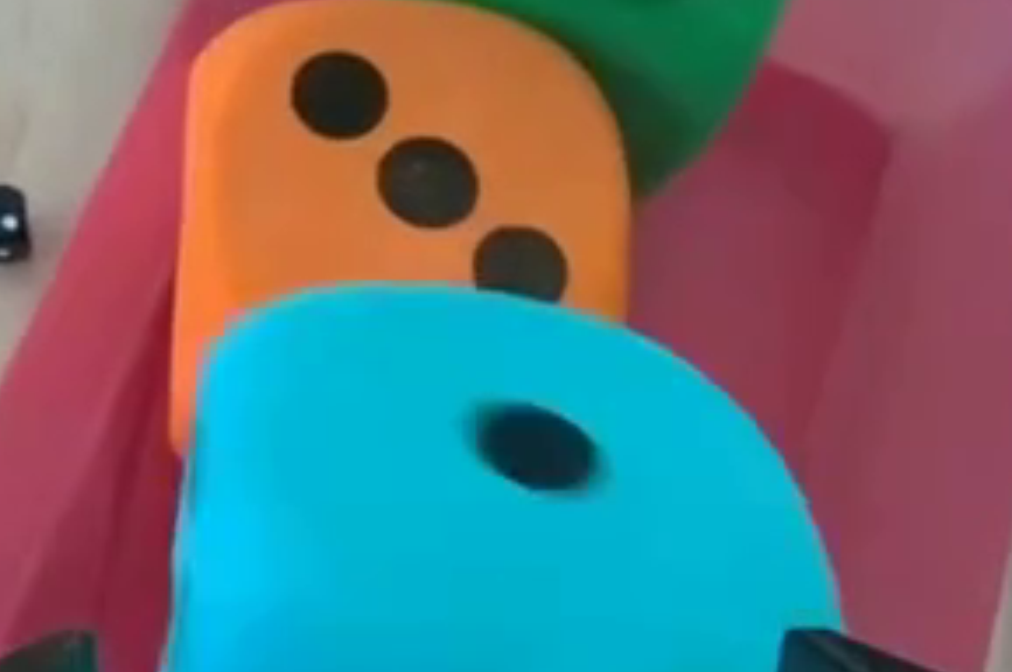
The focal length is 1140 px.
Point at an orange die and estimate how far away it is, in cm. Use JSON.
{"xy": [400, 127], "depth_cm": 19.5}
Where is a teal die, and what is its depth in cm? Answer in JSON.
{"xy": [502, 561], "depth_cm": 12.8}
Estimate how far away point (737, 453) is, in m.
0.144
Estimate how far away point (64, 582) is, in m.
0.246
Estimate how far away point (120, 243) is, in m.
0.209
